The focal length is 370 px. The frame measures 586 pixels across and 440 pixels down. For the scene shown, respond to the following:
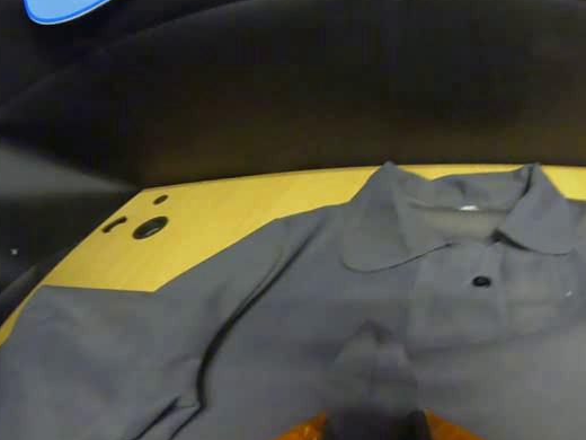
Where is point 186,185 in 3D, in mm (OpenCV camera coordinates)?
(-176, -66, 576)

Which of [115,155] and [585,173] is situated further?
[115,155]

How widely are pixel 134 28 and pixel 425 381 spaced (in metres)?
0.486

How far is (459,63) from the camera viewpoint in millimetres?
306

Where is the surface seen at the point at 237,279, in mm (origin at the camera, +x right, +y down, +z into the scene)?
(-49, 56, 302)

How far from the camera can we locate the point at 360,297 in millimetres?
262

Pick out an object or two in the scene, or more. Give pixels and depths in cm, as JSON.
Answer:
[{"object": "grey shirt", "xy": [429, 344], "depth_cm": 19.8}]

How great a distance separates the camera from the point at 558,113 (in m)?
0.304

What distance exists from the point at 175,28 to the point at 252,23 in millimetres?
94

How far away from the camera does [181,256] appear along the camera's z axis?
0.382 m

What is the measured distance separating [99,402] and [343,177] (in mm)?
377

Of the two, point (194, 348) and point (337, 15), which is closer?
point (194, 348)

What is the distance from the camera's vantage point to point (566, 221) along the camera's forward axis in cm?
26.0

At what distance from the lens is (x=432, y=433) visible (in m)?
0.097

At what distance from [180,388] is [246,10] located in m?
0.381

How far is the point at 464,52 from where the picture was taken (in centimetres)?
29.5

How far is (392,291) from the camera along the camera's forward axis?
257 mm

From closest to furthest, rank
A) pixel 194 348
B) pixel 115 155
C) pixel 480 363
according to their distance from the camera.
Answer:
pixel 480 363, pixel 194 348, pixel 115 155
